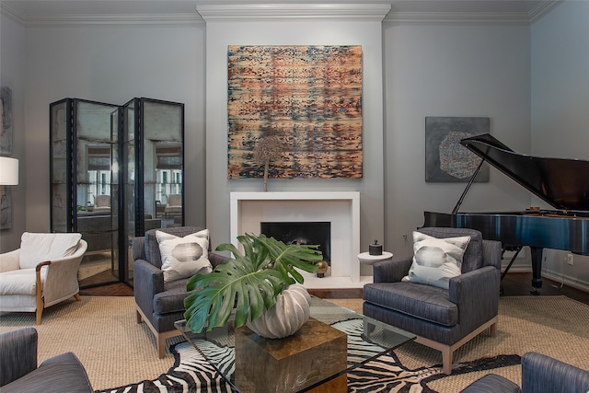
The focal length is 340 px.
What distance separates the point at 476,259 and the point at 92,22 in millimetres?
5455

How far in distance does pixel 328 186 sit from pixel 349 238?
29.3 inches

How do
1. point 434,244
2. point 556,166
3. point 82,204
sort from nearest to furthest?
point 434,244, point 556,166, point 82,204

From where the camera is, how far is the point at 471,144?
3.39m

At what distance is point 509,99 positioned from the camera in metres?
4.76

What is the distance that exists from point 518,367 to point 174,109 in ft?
13.5

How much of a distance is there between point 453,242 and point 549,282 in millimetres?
2669

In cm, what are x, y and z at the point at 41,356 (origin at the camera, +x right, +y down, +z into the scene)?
(-179, 113, 241)

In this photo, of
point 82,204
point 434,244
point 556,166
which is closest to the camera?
point 434,244

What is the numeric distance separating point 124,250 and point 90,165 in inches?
44.5

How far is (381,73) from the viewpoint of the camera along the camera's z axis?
4.52 metres

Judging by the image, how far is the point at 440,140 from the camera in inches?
184

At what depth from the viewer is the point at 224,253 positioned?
4574mm

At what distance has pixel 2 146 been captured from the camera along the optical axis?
4.25 meters

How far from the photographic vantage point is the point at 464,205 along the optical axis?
15.7 ft

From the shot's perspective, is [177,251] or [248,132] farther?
[248,132]

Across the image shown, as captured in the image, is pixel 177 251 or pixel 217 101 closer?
pixel 177 251

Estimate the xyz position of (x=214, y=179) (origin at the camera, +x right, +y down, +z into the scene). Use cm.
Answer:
(-105, -22, 451)

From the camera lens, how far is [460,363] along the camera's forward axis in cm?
227

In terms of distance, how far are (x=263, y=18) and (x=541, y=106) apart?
393 centimetres

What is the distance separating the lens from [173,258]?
2.77 meters

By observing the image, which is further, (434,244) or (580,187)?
(580,187)

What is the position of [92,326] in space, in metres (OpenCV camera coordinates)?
(-1.75, 1.13, 2.95)
